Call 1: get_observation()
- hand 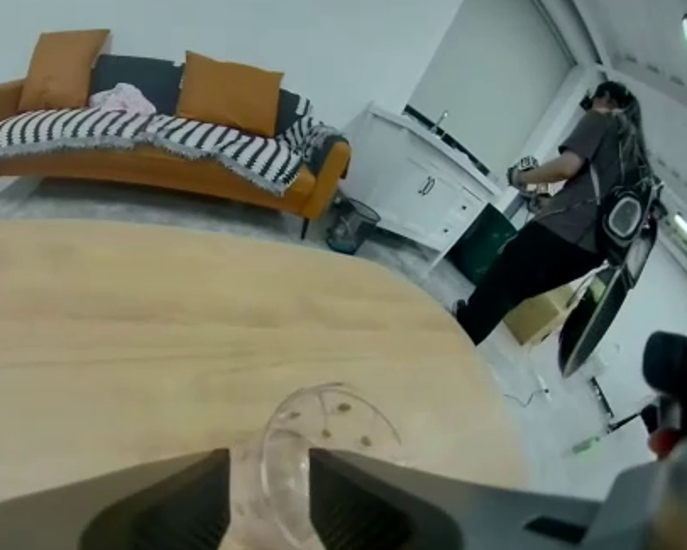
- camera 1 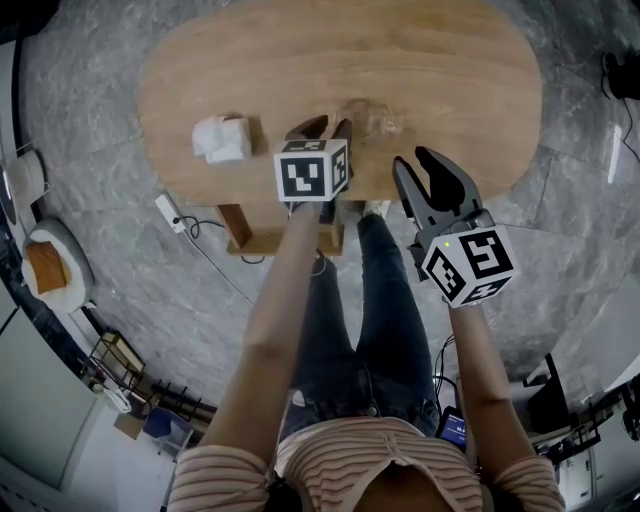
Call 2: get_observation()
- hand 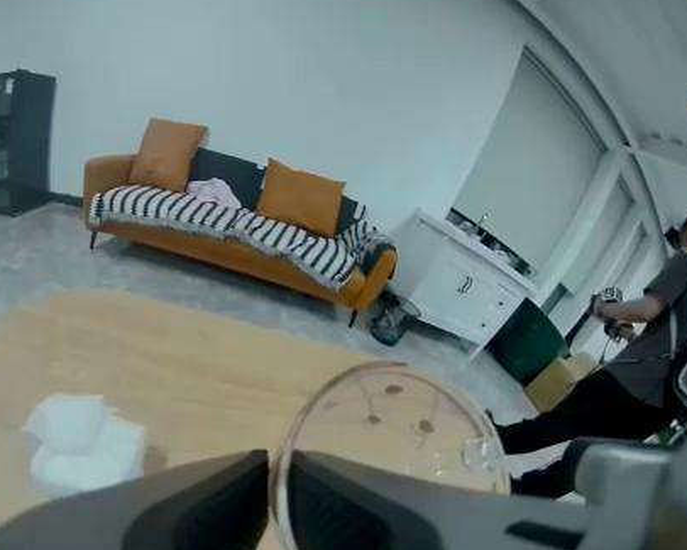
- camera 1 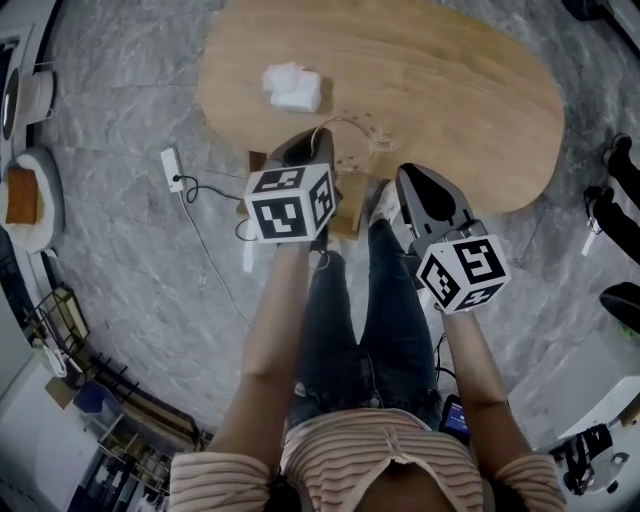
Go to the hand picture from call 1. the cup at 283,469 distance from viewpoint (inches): 5.7
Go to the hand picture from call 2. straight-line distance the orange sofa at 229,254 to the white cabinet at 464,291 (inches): 61.6
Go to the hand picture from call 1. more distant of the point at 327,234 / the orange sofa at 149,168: point at 327,234
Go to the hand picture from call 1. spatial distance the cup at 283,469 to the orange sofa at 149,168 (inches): 44.7
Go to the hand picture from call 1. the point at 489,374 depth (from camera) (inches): 16.8
